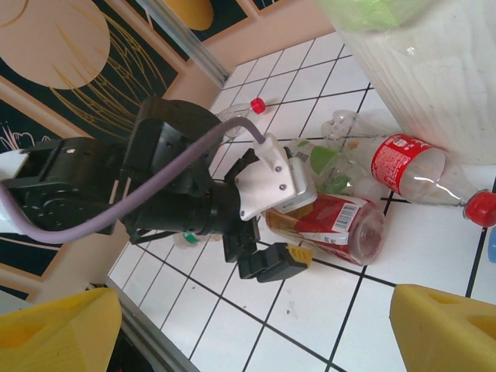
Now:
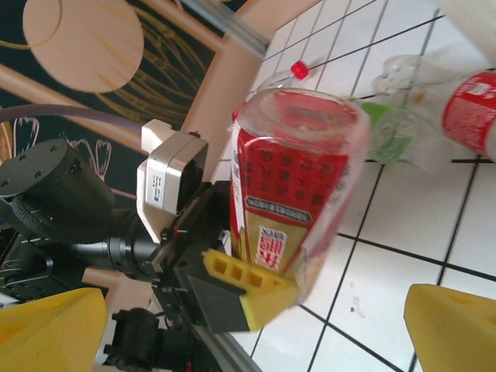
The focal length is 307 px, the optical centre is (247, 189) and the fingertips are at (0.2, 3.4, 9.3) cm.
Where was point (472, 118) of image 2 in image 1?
[393, 161]
